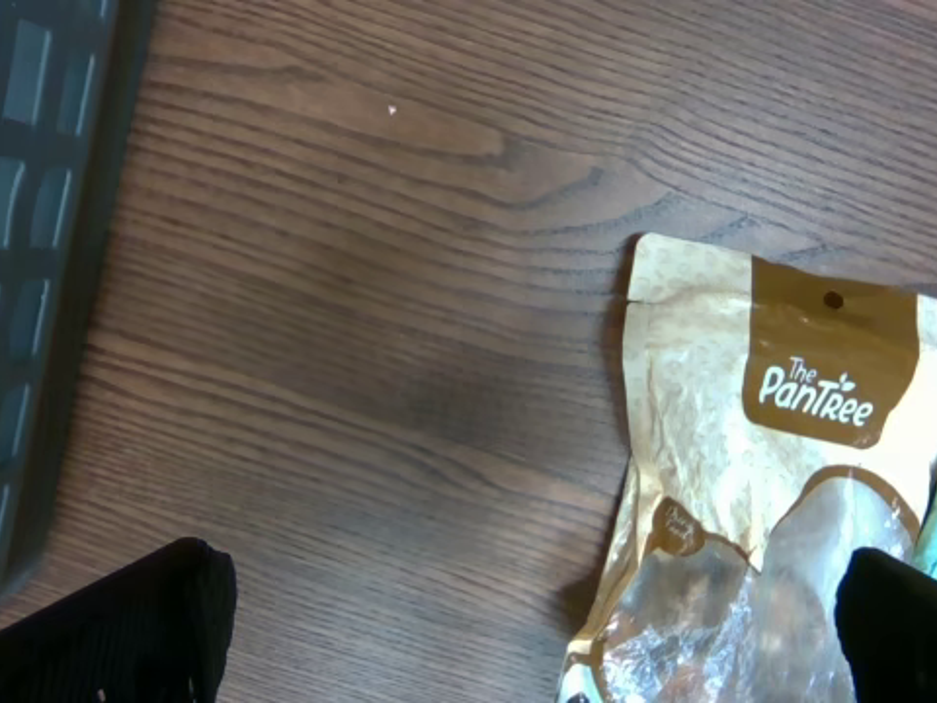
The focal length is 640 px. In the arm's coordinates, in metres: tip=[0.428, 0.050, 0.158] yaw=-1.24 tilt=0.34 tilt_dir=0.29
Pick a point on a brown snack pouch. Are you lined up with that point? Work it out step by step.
Brown snack pouch: at (813, 379)
Going straight down, the gripper lands at: (520, 389)
Error right in the image ≈ 0.106 m
Error up in the image ≈ 0.009 m
Image right, in the arm's axes = (cos(yaw), sin(yaw)) = (cos(-1.24), sin(-1.24)) = (0.325, -0.946)
Image up, in the arm's axes = (-sin(yaw), cos(yaw)) = (0.946, 0.325)
Move = error right × image right + error up × image up = 0.106 × (0.325, -0.946) + 0.009 × (0.946, 0.325) = (0.043, -0.097) m
Target = tip + move = (0.428, 0.050) + (0.043, -0.097) = (0.471, -0.047) m
Length of the move = √(0.043² + (-0.097)²) = 0.106 m
Lined up (within 0.02 m)? 0.106 ≥ 0.02, so no
